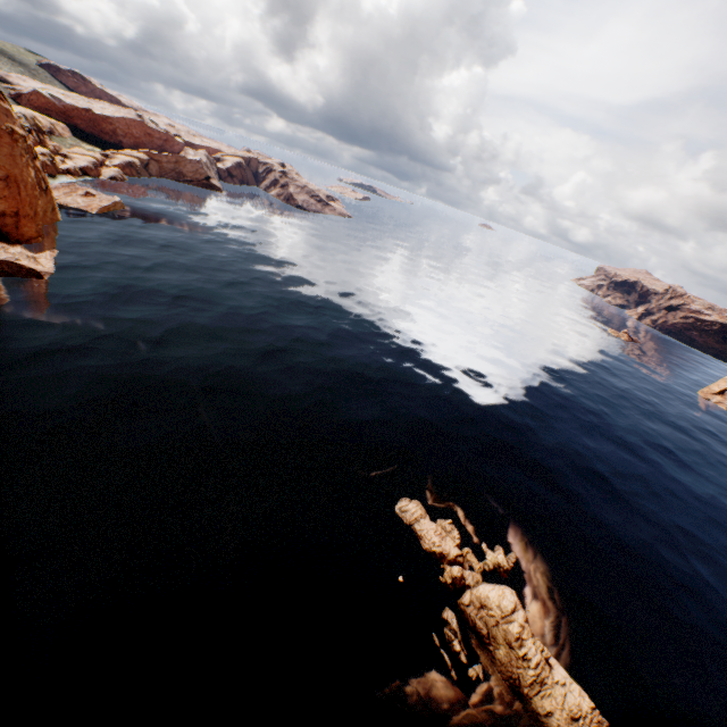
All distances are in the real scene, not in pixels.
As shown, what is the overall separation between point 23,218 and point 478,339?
69804mm

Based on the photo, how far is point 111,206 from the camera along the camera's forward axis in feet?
221

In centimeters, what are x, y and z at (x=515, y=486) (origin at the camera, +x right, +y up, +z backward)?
(1468, -1193, -3519)

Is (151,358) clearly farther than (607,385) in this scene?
No

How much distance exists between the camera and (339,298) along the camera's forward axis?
6475 centimetres

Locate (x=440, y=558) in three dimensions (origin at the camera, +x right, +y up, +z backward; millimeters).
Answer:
(5432, -13800, -25750)

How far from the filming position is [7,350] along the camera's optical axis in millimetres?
30609

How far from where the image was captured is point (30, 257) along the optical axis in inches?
1672

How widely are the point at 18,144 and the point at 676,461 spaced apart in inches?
3711

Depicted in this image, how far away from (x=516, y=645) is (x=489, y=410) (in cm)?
2861

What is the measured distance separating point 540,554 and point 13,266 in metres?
59.4

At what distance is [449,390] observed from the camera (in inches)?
1881

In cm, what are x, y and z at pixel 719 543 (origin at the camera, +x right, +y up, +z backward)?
(3643, -1842, -3719)

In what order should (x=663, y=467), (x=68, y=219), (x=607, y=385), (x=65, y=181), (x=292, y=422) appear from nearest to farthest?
(x=292, y=422) < (x=663, y=467) < (x=68, y=219) < (x=607, y=385) < (x=65, y=181)

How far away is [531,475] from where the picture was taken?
3750cm

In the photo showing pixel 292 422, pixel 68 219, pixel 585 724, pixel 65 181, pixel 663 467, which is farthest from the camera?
pixel 65 181

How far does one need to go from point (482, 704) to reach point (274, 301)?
49332 millimetres

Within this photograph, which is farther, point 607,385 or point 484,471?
point 607,385

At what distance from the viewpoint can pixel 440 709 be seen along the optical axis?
731 inches

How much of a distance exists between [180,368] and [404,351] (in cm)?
3045

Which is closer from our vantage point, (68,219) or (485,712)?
(485,712)

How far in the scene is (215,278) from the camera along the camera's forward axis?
5584cm

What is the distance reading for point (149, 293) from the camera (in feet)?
151
